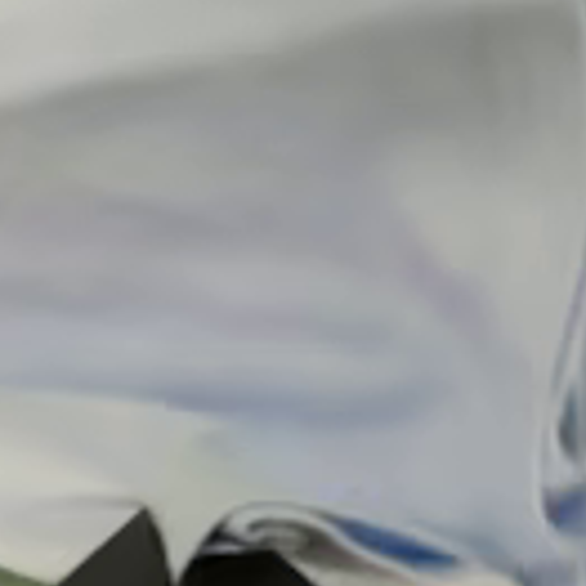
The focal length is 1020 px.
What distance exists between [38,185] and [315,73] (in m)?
0.100

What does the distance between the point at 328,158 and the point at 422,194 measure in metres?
0.025

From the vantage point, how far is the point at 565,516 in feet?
0.781

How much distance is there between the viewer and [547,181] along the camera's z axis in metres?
0.222

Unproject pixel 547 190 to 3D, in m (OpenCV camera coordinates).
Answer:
(0.053, -0.021, 0.222)

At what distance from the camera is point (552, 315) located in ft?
0.748

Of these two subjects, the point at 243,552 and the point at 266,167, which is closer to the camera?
the point at 243,552

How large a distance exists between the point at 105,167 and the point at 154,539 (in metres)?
0.142

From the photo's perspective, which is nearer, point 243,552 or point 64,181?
point 243,552

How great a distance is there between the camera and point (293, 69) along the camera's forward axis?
0.246m

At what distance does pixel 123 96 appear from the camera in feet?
0.892

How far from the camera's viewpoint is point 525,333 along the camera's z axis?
0.233 m

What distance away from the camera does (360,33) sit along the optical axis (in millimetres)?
234

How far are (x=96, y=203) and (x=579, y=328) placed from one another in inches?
5.37

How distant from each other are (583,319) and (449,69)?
0.198ft

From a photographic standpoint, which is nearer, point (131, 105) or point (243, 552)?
point (243, 552)

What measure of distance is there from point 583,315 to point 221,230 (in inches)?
3.69

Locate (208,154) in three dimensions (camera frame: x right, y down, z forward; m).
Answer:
(-0.022, -0.036, 0.265)

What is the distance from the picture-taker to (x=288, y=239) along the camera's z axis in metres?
0.260

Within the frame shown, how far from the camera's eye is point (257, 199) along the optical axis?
0.262m

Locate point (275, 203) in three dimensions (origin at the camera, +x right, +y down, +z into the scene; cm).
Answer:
(-0.5, -2.2, 25.9)
